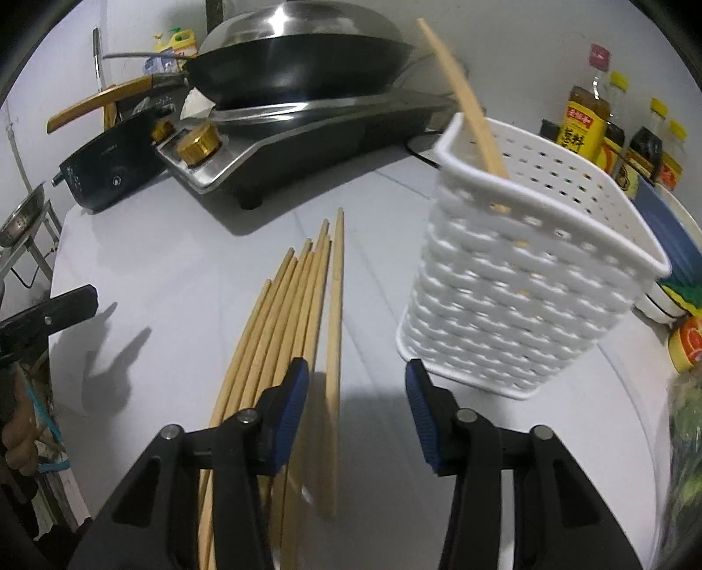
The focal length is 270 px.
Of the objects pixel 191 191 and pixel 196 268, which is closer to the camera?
pixel 196 268

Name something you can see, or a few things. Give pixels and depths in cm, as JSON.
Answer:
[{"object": "white perforated basket", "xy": [527, 281], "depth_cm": 7.7}]

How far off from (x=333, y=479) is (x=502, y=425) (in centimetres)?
9.8

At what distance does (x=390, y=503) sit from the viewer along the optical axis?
10.2 cm

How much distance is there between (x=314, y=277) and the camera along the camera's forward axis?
187 mm

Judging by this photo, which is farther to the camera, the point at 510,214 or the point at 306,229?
the point at 306,229

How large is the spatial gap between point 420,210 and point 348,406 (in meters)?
0.196

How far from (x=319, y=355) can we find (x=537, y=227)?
130mm

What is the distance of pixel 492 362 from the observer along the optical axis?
117 mm

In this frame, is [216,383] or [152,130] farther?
[152,130]

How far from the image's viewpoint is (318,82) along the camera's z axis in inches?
8.54

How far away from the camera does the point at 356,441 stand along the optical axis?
12.3 centimetres

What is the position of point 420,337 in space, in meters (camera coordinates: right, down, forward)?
(0.032, 0.022, 0.130)

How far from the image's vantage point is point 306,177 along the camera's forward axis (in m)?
0.290

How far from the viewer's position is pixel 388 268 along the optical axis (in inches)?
7.85

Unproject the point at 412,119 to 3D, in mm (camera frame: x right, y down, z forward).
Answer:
(79, -243, 312)

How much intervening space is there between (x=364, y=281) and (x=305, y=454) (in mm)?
121

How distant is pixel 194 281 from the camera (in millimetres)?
191
